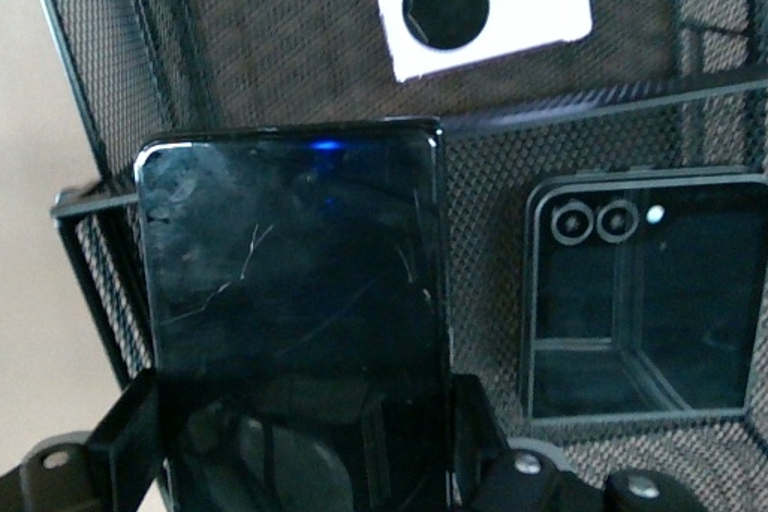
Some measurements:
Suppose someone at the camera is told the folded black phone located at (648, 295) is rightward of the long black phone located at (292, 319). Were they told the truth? Yes.
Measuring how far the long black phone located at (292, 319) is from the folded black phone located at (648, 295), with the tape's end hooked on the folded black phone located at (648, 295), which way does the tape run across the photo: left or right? Left.
